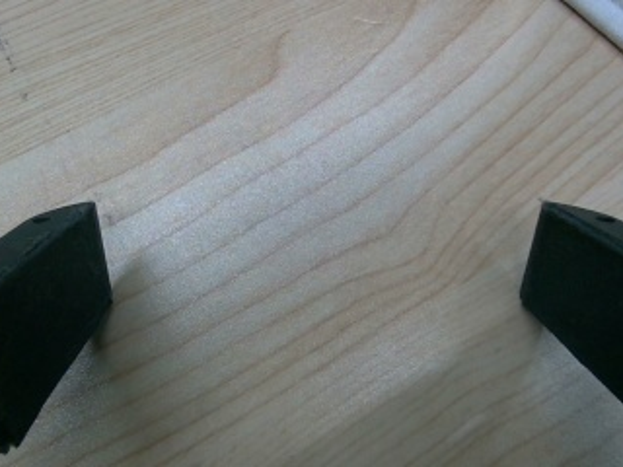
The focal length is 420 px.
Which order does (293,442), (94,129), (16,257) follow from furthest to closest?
(94,129) → (293,442) → (16,257)

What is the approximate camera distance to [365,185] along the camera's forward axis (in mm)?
109

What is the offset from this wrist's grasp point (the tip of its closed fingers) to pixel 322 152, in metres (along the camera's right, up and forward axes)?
(0.003, 0.017, 0.004)

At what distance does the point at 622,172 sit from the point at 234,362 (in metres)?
0.111

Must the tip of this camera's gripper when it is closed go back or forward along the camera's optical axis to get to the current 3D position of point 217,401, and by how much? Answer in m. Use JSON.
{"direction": "back", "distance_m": 0.019}

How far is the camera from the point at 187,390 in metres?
0.089

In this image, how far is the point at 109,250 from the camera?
0.099 m

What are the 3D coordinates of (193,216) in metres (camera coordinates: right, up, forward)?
(-0.029, 0.004, 0.103)

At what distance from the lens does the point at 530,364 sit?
0.096 meters

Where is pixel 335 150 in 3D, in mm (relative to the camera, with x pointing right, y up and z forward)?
(6, 22, 112)

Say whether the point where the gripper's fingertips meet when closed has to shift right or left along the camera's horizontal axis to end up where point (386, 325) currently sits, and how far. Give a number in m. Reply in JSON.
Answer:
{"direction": "right", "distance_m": 0.018}

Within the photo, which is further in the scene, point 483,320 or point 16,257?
point 483,320

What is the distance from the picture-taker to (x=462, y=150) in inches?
4.52

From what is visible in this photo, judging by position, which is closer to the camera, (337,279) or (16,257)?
(16,257)

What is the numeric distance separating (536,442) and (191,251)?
0.281ft

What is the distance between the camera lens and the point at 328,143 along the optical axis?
0.371 feet

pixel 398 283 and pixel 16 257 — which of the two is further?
pixel 398 283

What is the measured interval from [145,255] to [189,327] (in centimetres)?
2.1

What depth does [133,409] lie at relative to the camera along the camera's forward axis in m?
0.086

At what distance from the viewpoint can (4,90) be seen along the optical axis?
0.368 ft

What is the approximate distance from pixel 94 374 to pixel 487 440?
0.084 m

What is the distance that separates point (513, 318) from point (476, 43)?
8.2 centimetres

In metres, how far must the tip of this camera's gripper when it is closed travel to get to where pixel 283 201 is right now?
0.008

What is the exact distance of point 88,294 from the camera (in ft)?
0.249

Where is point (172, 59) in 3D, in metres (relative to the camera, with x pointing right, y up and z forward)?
(-0.040, 0.050, 0.120)

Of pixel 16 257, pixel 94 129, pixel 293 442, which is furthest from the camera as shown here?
pixel 94 129

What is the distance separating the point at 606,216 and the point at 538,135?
0.170ft
